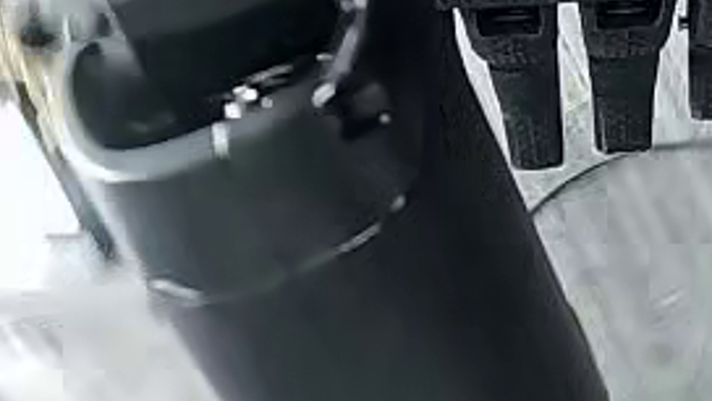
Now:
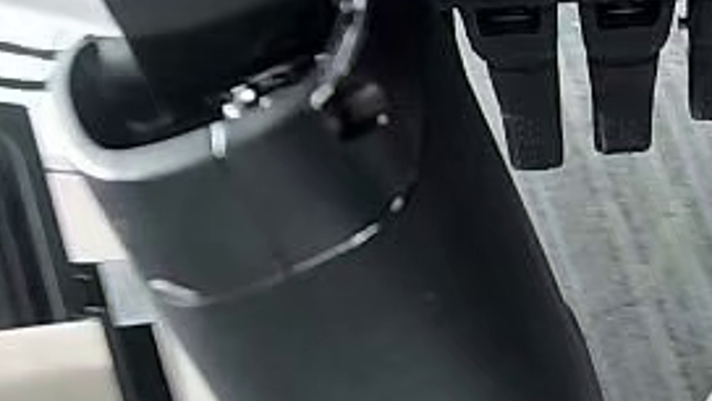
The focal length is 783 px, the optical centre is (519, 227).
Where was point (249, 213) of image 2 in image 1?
on the gripper
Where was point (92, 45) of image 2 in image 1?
on the gripper
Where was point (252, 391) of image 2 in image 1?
on the gripper
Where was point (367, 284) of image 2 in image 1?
on the gripper
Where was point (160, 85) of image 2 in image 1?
on the gripper
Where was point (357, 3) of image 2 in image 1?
on the gripper
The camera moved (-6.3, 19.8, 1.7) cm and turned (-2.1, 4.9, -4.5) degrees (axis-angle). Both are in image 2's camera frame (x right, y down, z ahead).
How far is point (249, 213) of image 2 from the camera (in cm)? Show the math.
Same point in image 1: it moves with the camera, so can't triangulate
Depth: about 6.5 cm
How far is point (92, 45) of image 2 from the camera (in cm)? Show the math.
Same point in image 1: it moves with the camera, so can't triangulate
Depth: about 6.5 cm
